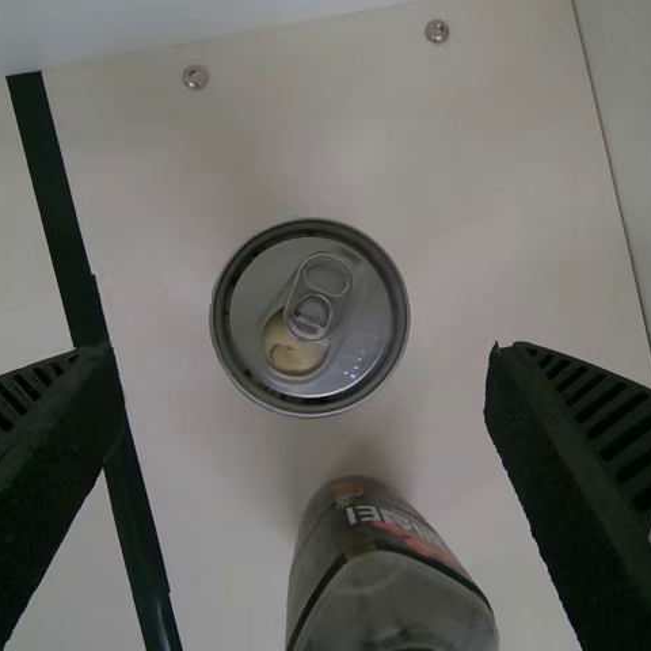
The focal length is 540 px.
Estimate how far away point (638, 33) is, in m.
0.270
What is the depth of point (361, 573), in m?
0.175
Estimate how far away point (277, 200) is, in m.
0.295
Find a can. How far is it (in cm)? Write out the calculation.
Position in the image: (309, 312)
Endpoints: (239, 388), (380, 247)
Size in the image = sqrt((380 - 239)^2 + (388 - 247)^2) = 199 px
Real size ≈ 5.4 cm
Depth = focal length * real size / size in the image = 540 * 5.4 / 199 = 14.7 cm
